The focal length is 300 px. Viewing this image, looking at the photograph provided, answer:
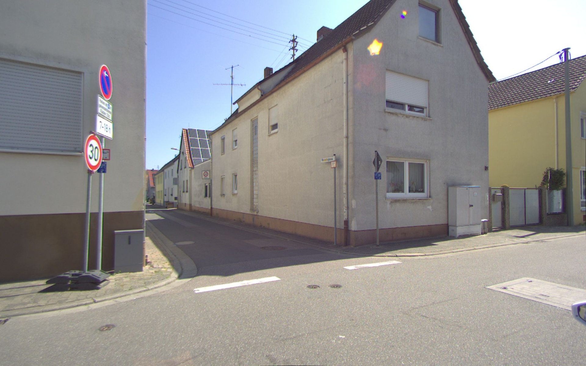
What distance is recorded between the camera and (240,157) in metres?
17.1

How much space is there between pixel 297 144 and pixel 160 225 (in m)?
8.64

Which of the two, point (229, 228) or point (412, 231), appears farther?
point (229, 228)

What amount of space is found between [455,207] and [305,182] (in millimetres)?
5416

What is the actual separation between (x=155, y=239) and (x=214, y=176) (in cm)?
1194

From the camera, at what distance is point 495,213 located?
1257 centimetres

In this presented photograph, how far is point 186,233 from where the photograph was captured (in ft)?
39.1

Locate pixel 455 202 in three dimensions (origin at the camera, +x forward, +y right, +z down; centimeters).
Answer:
(1066, 570, 60)

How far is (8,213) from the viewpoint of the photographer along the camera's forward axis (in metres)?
5.10

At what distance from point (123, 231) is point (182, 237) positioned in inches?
208

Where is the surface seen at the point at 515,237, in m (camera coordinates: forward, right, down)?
(10.26, 7.52, 1.71)

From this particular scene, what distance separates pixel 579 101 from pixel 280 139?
16.7 m

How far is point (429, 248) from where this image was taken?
8270 millimetres

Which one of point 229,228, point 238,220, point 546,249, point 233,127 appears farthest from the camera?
point 233,127

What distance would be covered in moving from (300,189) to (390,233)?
3.61 m

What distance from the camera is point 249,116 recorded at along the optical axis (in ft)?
52.6

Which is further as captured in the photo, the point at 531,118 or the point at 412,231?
the point at 531,118

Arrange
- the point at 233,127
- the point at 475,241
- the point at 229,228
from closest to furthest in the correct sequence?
the point at 475,241, the point at 229,228, the point at 233,127

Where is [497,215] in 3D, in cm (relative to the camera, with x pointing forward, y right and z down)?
(1286, 868, 126)

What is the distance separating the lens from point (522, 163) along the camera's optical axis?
1709 cm

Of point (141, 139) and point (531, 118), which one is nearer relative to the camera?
point (141, 139)

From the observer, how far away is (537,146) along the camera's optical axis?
1671 cm

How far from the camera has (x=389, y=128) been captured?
9.65 meters
